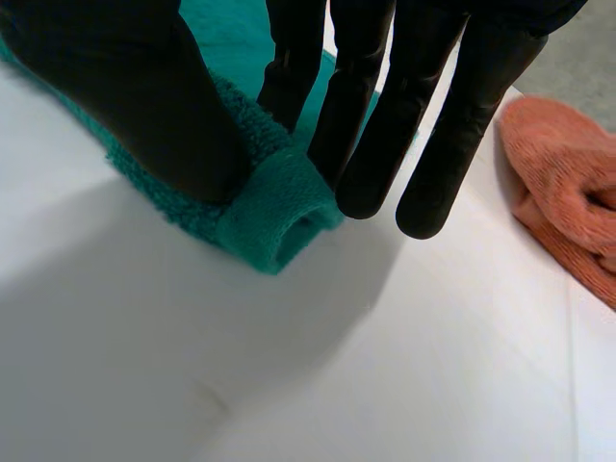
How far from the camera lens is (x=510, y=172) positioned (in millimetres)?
284

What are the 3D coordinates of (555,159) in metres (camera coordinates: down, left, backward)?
(-0.042, -0.152, -0.227)

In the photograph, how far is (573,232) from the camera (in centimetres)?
21.4

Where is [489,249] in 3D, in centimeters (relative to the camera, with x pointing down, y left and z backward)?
(1.2, -9.8, -20.1)

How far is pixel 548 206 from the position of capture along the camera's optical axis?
0.220m

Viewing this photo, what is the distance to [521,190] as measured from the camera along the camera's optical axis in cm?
26.7

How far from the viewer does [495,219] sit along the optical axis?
0.229 meters

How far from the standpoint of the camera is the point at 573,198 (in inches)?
8.33

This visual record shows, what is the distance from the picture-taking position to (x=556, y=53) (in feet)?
1.769

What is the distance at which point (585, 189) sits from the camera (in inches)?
8.31

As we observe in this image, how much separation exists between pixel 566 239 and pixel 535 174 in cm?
4.3

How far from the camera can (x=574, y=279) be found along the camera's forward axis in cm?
22.4

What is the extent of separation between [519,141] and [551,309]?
0.130 meters

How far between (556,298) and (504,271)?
3.6cm

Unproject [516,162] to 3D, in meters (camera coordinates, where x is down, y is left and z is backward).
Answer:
(-0.045, -0.144, -0.257)
